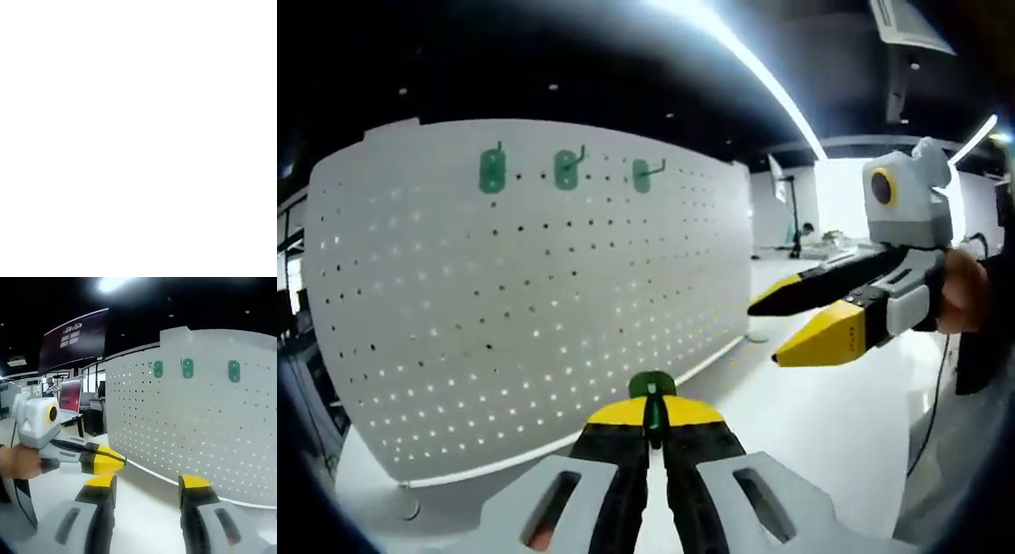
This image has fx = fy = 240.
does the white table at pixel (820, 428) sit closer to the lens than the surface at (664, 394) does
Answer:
nope
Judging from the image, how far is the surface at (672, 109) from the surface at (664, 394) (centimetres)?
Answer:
329.2 centimeters
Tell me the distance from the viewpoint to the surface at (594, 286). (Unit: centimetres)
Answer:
26.4 centimeters
